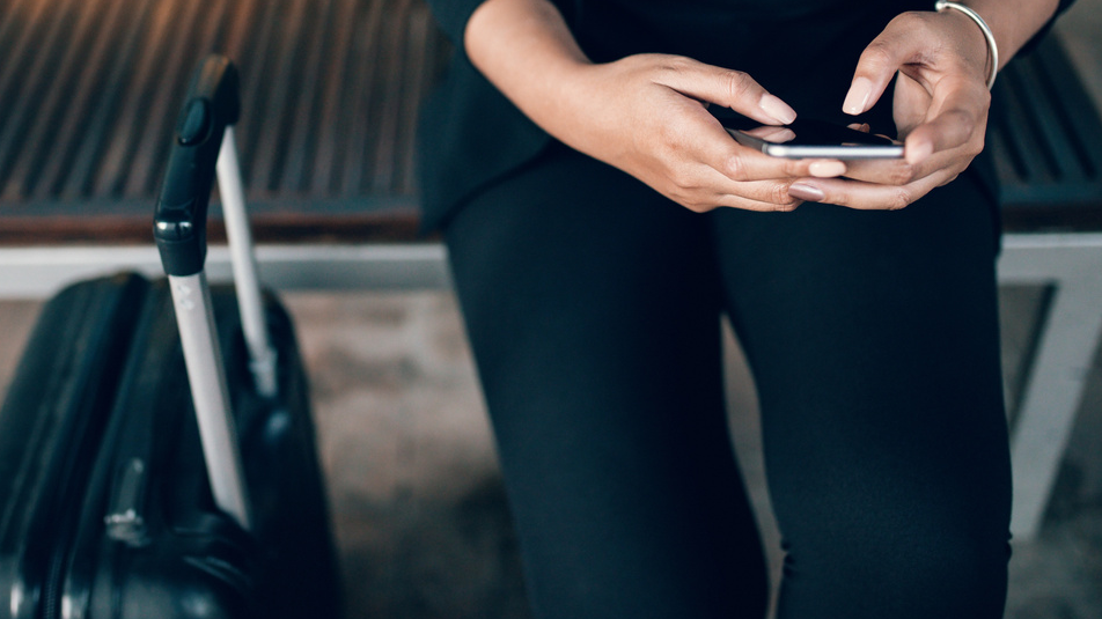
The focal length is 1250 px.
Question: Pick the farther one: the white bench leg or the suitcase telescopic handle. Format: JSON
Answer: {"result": "white bench leg"}

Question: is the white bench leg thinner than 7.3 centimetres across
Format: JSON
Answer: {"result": true}

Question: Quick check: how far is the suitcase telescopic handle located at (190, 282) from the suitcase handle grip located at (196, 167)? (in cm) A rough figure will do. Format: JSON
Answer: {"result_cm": 7}

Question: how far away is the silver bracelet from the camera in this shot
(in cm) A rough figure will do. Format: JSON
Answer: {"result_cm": 82}

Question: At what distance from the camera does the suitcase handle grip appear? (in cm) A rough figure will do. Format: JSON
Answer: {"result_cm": 77}

